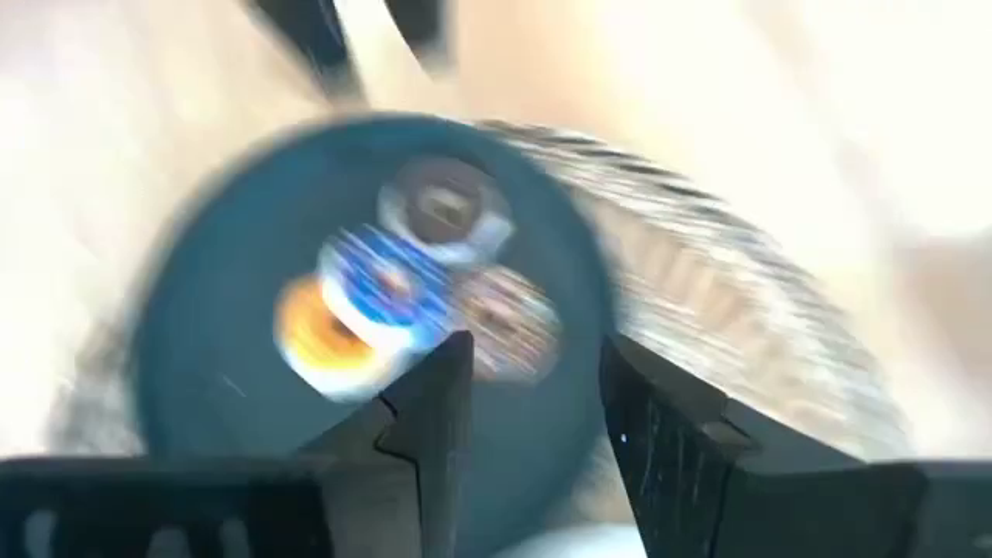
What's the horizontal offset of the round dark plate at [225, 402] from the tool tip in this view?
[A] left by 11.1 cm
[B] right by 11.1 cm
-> A
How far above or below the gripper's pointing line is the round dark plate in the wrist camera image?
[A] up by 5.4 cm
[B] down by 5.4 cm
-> B
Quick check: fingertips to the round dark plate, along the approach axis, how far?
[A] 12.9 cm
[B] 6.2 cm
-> B
